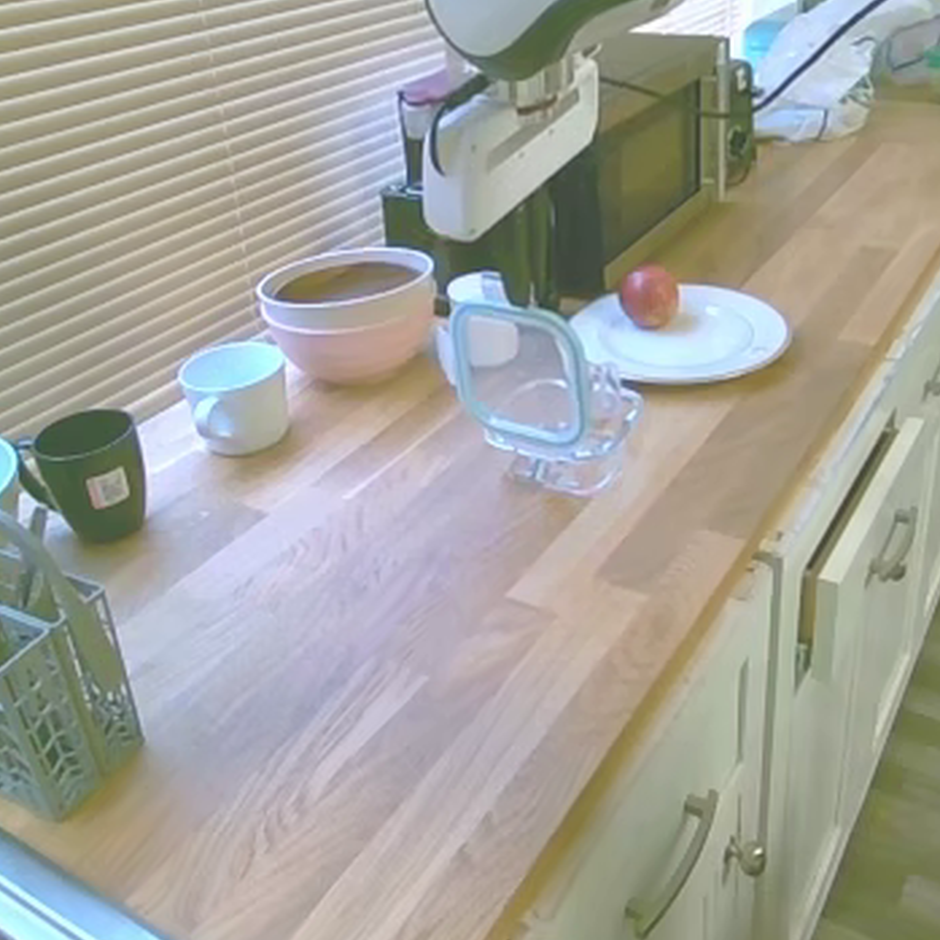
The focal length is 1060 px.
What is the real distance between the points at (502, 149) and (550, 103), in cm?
4.9
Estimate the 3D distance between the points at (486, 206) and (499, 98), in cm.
7.1
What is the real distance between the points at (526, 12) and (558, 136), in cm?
24.1
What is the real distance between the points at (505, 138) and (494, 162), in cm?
1.9
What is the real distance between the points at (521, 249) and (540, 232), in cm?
2.5
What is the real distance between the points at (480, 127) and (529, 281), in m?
0.16
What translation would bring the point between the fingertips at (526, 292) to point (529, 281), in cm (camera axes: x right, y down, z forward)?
0.2, -0.7, -2.3
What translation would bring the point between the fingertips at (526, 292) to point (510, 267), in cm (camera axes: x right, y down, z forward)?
-1.2, -1.7, -2.3
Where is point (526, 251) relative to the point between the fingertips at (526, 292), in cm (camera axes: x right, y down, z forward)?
0.0, -2.8, -4.0
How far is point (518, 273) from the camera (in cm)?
81.3
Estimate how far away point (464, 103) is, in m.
0.69
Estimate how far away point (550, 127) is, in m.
0.77
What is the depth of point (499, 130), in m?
0.70
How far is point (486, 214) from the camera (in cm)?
71.5
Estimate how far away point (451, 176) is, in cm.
68.4
